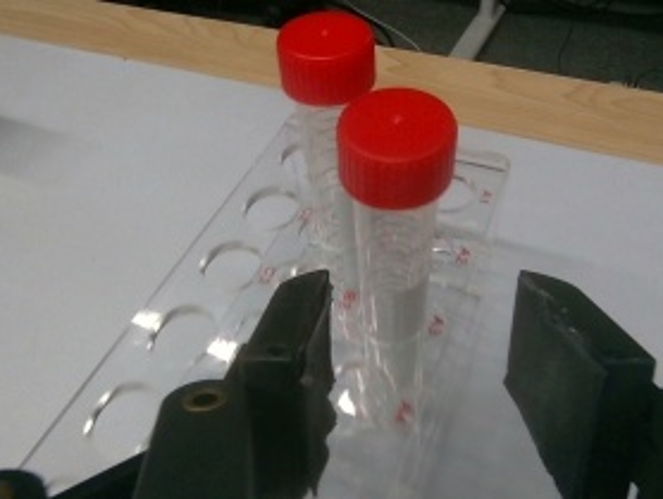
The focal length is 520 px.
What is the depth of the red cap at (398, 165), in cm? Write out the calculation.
Real span ≈ 2.1 cm
Edges: (398, 89), (398, 208)
Apparent span = 208 - 89 = 119 px
Depth = focal length · real span / apparent span = 520 · 2.1 / 119 = 9.2 cm
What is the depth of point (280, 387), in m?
0.074
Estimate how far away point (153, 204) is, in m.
0.264
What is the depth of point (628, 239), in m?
0.232
